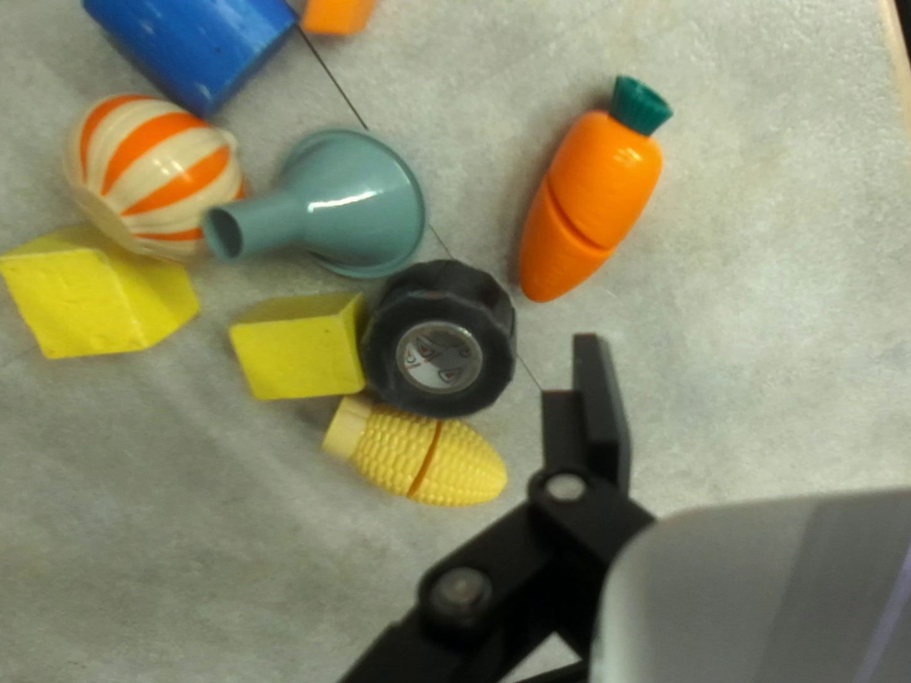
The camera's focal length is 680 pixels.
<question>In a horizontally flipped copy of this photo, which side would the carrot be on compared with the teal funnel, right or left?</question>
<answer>left</answer>
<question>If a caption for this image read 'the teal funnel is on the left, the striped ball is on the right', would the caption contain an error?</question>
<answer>yes</answer>
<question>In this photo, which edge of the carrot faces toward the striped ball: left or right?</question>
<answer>left</answer>
